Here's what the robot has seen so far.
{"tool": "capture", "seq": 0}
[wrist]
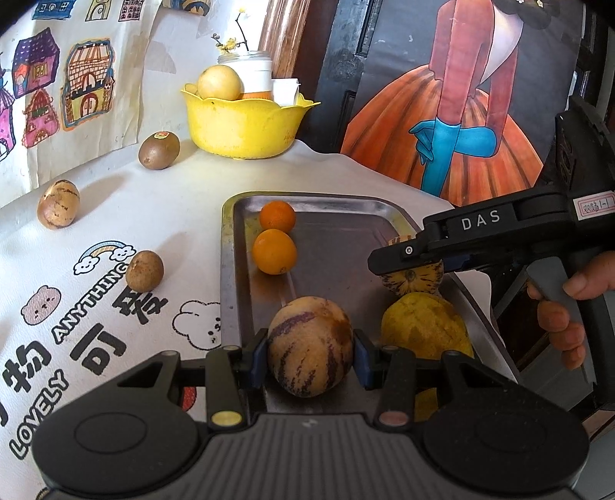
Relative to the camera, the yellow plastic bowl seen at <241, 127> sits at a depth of 33.4 cm.
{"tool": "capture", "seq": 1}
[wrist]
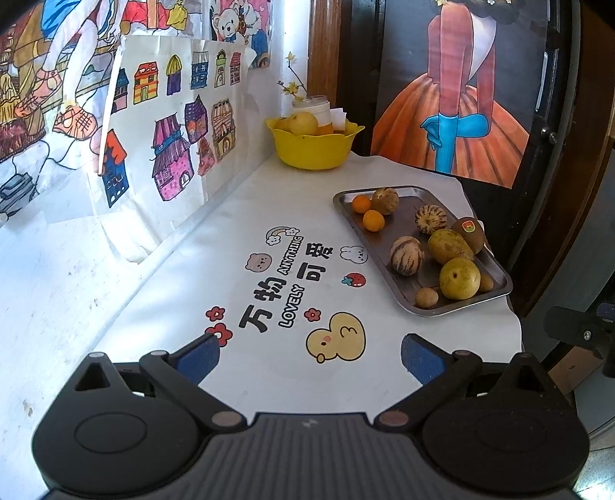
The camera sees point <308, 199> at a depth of 50.6 cm.
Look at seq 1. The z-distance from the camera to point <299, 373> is 25.0 cm.
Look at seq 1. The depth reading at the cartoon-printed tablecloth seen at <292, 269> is 36.2 cm.
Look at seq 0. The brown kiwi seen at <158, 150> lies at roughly 30.2 cm from the camera.
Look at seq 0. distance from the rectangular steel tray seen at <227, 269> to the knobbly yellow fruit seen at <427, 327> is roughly 13.7 cm
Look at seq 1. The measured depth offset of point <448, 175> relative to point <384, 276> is 57.0 cm.
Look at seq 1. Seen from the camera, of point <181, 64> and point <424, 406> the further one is point <181, 64>.
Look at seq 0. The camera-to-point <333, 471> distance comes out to 4.4 cm.
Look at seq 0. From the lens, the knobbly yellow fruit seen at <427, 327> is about 14.4 cm away.
